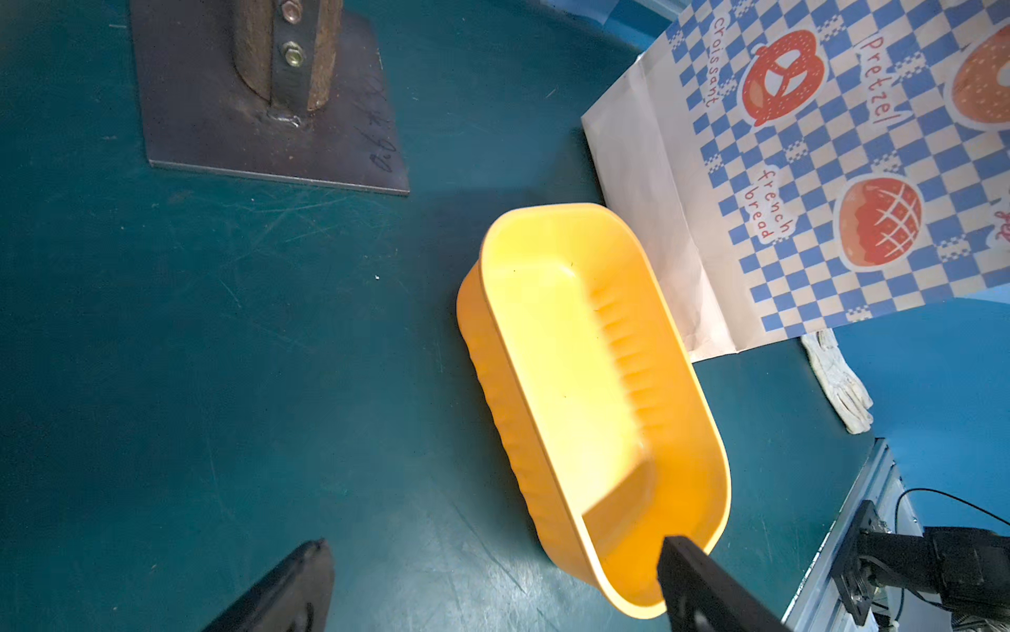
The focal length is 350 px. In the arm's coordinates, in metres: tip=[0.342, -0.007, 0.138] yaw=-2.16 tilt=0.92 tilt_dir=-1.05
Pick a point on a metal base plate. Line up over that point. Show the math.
Metal base plate: at (360, 137)
Where the gripper would land: (387, 496)
Offset right in the image ≈ -0.041 m
Offset up in the image ≈ 0.214 m
Image right, in the arm's axes = (cos(yaw), sin(yaw)) = (cos(-2.16), sin(-2.16)) = (-0.556, -0.831)
Image up, in the arm's axes = (-sin(yaw), cos(yaw)) = (0.831, -0.556)
Move = offset right · image right + offset up · image up = -0.041 · (-0.556, -0.831) + 0.214 · (0.831, -0.556) = (0.201, -0.085) m
Goal = tip + move = (0.342, -0.007) + (0.201, -0.085) = (0.543, -0.092) m
Length of the move = √(0.201² + (-0.085)²) = 0.218 m
Lined up before the move (within 0.02 m)? 0.218 ≥ 0.02, so no
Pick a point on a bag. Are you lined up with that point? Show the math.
Bag: at (820, 165)
Where the gripper would land: (387, 496)
Offset right in the image ≈ 0.245 m
Offset up in the image ≈ 0.202 m
Image right, in the arm's axes = (cos(yaw), sin(yaw)) = (cos(-2.16), sin(-2.16)) = (-0.556, -0.831)
Image up, in the arm's axes = (-sin(yaw), cos(yaw)) = (0.831, -0.556)
Move = offset right · image right + offset up · image up = 0.245 · (-0.556, -0.831) + 0.202 · (0.831, -0.556) = (0.032, -0.316) m
Goal = tip + move = (0.342, -0.007) + (0.032, -0.316) = (0.374, -0.323) m
Length of the move = √(0.032² + (-0.316)²) = 0.318 m
Lined up (within 0.02 m)? 0.318 ≥ 0.02, so no
